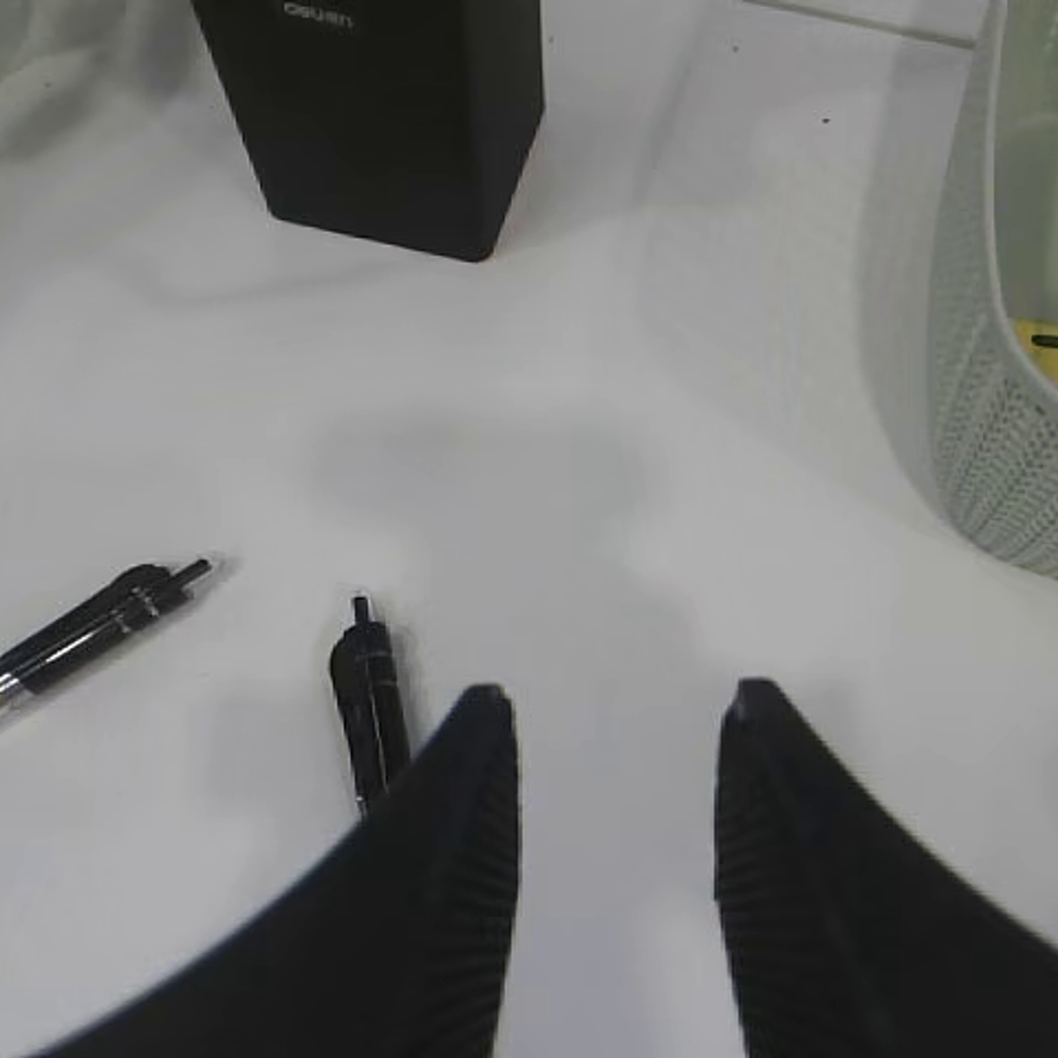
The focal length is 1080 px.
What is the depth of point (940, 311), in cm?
27.7
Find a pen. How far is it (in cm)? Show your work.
Pixel: (146, 594)
Opposite edges: (39, 631), (68, 675)
Size in pixels = sqrt((68 - 39)^2 + (675 - 631)^2) = 53 px
Actual size: about 1.4 cm
Distance from the camera = focal length * actual size / size in pixels = 1080 * 1.4 / 53 = 28.5 cm
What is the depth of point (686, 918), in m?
0.26
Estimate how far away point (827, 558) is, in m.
0.30
